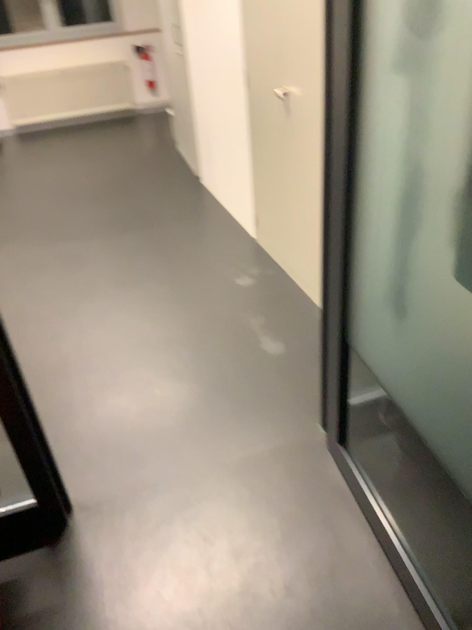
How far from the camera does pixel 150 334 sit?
2.59m

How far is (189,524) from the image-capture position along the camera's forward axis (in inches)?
64.8

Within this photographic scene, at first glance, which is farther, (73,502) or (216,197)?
(216,197)

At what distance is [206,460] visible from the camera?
6.12ft

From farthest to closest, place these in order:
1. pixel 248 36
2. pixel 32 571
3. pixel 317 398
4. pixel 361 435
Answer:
1. pixel 248 36
2. pixel 317 398
3. pixel 361 435
4. pixel 32 571

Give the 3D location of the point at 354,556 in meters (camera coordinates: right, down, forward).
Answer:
(0.34, 0.71, 1.50)

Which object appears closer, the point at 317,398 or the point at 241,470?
the point at 241,470

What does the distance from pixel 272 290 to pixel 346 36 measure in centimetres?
146

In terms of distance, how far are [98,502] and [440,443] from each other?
1.15 meters

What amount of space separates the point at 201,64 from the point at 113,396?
2.82 metres

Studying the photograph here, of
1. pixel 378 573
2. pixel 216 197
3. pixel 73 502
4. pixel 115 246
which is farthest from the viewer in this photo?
pixel 216 197

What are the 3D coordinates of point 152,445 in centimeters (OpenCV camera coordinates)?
(-31, 51, 195)

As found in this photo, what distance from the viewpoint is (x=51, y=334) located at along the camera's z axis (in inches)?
105

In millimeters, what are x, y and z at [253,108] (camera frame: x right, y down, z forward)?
(107, -1164, 3066)

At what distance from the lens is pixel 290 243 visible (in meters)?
2.92

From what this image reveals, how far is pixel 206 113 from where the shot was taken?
4105mm

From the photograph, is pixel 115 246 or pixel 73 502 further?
pixel 115 246

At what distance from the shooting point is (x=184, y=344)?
2490mm

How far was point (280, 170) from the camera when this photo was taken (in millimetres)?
2830

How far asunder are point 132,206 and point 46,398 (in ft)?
7.67

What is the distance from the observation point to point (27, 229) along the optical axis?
13.1 feet

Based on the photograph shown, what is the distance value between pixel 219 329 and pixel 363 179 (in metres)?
1.46

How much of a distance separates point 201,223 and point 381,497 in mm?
2578
